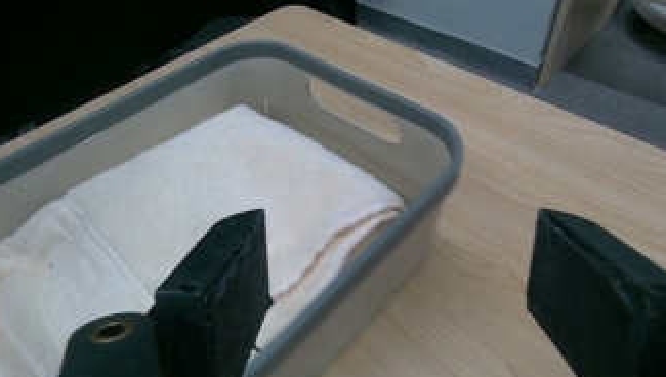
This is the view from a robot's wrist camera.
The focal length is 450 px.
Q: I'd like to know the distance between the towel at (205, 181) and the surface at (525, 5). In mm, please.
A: ~1282 mm
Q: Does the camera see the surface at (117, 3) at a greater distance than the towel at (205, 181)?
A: Yes
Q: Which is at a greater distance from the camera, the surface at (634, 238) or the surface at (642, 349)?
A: The surface at (634, 238)
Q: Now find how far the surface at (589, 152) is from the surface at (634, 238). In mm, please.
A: ~88 mm
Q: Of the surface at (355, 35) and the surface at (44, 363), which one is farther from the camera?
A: The surface at (355, 35)
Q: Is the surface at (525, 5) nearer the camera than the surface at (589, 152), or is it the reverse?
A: The surface at (589, 152)
